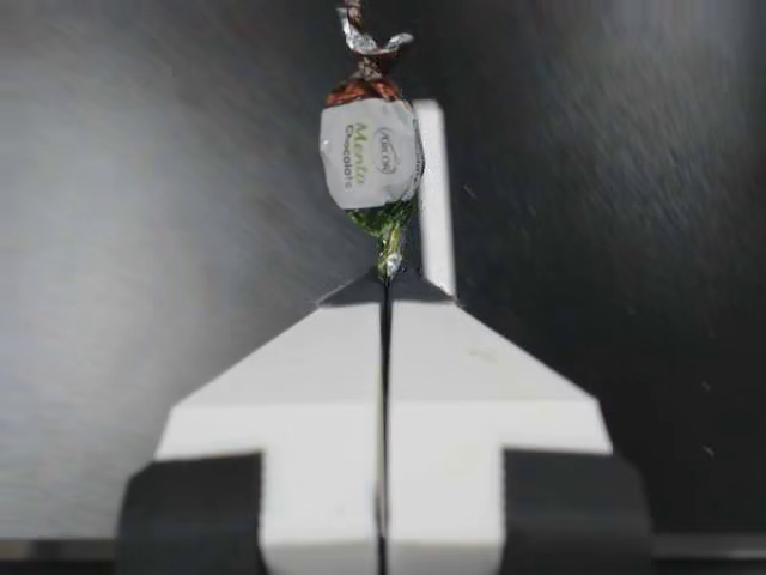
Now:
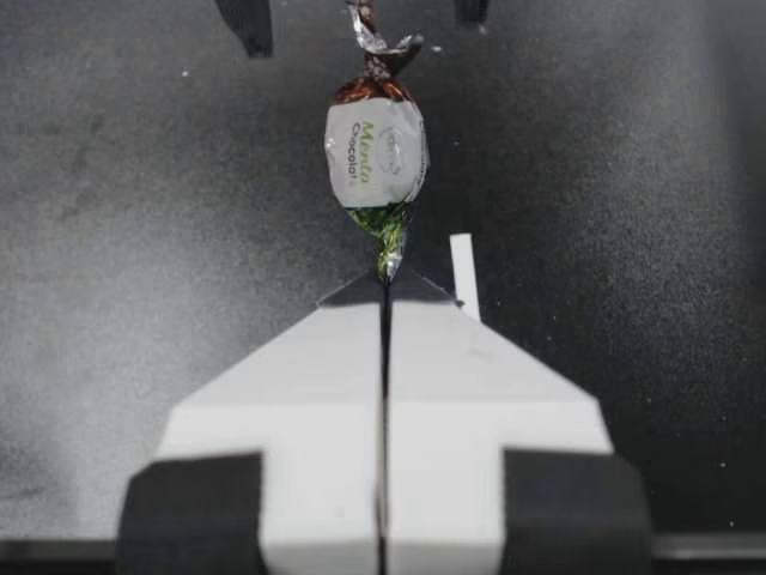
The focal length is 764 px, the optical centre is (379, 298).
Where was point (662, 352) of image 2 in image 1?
[649, 256]
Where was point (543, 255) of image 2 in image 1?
[524, 138]
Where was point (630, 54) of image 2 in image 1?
out of view
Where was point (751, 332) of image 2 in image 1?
[748, 237]
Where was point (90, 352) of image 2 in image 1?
out of view
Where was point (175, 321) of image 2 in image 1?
[93, 196]
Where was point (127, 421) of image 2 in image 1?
[39, 310]
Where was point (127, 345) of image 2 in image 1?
[37, 222]
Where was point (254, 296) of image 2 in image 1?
[186, 170]
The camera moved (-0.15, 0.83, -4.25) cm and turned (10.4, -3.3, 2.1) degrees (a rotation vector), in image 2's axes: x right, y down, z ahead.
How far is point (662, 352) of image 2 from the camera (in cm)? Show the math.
Same point in image 1: (649, 256)
Lens distortion: small
Without the rotation = (649, 256) rotated by (-10.4, 3.3, -2.1) degrees = (702, 385)
Disparity in x = 702 − 662 = 40 px
Pixels from centre = 702 − 379 = 323 px
Depth = (focal length × move right − pixels from centre × move ahead) / disparity = (764 × (-0.15) − 323 × (-4.25)) / 40 = (-114.6 − (-1372.75)) / 40 = 1258.15 / 40 = 31.5 cm
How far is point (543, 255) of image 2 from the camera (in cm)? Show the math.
Same point in image 1: (524, 138)
Lens distortion: small
Without the rotation = (524, 138) rotated by (-10.4, 3.3, -2.1) degrees = (563, 272)
Disparity in x = 563 − 543 = 20 px
Pixels from centre = 563 − 379 = 184 px
Depth = (focal length × move right − pixels from centre × move ahead) / disparity = (764 × (-0.15) − 184 × (-4.25)) / 20 = (-114.6 − (-782)) / 20 = 667.4 / 20 = 33.4 cm
